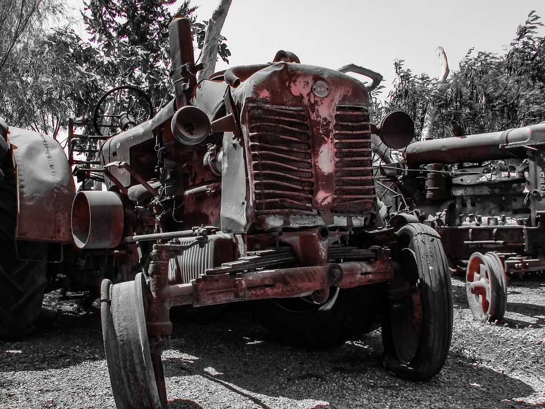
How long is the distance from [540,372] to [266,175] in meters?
2.30

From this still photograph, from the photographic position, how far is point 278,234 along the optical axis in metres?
3.10

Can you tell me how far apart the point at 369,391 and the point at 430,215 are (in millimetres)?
5804

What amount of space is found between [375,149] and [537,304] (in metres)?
2.98

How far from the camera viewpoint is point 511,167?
27.5 ft

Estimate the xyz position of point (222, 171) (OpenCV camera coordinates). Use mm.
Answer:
(-301, -195, 3358)

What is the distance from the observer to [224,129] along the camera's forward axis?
10.1 ft

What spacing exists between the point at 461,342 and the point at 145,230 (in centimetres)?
256

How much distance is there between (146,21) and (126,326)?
11.2 m

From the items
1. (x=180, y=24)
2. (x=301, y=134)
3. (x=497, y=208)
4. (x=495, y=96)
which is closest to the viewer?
(x=301, y=134)

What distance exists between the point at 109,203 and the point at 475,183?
6.00 meters

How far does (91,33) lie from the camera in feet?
40.9

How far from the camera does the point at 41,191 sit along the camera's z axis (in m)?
3.96

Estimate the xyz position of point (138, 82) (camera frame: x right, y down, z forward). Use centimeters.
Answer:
(-274, -248, 1138)

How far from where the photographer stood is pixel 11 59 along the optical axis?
34.4ft

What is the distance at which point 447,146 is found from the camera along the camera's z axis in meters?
7.57

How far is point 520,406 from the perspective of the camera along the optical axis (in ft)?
9.94

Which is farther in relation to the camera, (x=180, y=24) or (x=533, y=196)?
(x=533, y=196)

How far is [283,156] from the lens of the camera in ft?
9.92

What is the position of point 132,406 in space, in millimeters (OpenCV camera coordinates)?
(-623, 898, 2484)

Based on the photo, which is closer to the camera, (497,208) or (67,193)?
(67,193)

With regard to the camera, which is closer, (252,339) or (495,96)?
(252,339)

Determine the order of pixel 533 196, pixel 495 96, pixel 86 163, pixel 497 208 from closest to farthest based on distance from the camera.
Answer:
pixel 86 163 < pixel 533 196 < pixel 497 208 < pixel 495 96
